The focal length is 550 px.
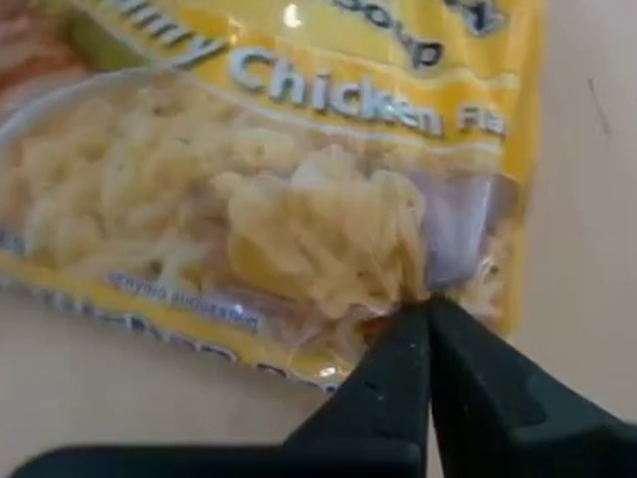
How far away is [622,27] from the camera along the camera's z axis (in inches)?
7.27

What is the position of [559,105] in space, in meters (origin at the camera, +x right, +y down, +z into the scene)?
(0.074, -0.041, 0.163)

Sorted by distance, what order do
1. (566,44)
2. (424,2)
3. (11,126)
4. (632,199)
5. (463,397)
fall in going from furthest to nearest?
(566,44), (632,199), (424,2), (11,126), (463,397)

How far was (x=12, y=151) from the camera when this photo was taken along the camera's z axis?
10.4 centimetres

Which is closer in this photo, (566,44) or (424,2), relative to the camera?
(424,2)

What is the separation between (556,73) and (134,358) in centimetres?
14.6

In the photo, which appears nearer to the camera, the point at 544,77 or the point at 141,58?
the point at 141,58

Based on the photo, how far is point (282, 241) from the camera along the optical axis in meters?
0.103

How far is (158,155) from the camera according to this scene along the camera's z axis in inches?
4.18

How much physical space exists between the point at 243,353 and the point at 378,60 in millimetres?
68

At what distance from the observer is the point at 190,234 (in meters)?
0.104

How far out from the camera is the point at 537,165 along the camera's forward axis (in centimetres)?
15.2

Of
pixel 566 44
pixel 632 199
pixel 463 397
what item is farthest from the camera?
pixel 566 44

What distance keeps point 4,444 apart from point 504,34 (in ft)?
0.444

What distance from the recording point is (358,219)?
10.4 cm

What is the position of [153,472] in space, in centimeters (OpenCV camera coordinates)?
(-1.0, 1.5, 3.6)

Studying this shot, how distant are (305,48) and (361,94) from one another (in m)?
0.015

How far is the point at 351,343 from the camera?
10.3 centimetres

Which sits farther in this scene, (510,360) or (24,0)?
(24,0)

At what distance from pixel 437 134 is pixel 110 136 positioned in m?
0.065

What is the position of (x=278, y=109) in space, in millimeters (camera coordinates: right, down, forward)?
(-8, -26, 112)

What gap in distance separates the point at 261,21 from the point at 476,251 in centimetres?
6.6

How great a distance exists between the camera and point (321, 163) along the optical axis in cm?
10.9
